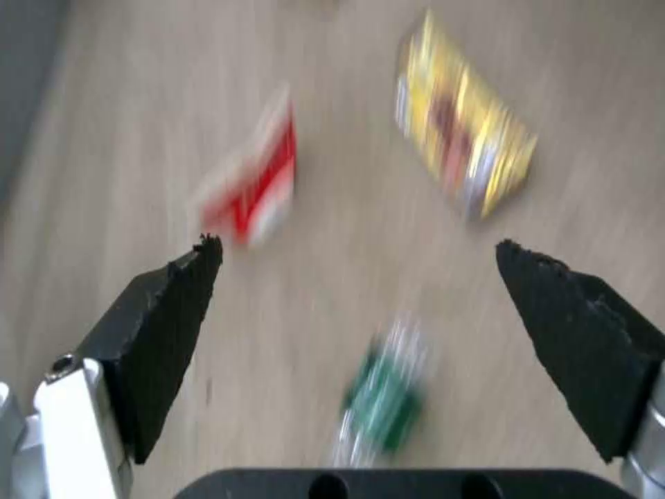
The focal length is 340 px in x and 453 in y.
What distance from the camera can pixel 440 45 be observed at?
1.324ft

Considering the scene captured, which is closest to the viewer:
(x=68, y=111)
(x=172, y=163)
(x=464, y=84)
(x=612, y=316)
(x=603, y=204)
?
(x=612, y=316)

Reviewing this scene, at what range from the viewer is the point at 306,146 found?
44.3cm

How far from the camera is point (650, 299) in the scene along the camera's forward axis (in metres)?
0.269

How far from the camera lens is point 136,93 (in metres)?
0.629

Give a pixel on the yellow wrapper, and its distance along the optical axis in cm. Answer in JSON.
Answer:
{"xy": [460, 146], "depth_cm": 35.5}

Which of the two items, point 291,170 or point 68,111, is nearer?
point 291,170

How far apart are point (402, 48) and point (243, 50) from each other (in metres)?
0.269

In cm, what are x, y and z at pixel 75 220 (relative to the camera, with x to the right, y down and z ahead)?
(-45.2, -3.9, 58.7)

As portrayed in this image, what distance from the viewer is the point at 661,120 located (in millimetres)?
298

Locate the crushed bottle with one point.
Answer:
(384, 405)

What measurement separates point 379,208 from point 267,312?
6.30 inches

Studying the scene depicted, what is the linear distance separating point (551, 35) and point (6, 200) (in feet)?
3.208

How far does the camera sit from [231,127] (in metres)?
0.508

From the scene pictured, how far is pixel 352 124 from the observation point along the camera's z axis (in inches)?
16.69

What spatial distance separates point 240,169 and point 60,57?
65.2cm

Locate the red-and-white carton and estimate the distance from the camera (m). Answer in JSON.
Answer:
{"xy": [253, 183], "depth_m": 0.443}

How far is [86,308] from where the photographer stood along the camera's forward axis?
1.695ft

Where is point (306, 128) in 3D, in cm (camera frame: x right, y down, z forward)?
(-3.5, -12.2, 45.1)

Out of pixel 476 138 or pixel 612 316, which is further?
pixel 476 138
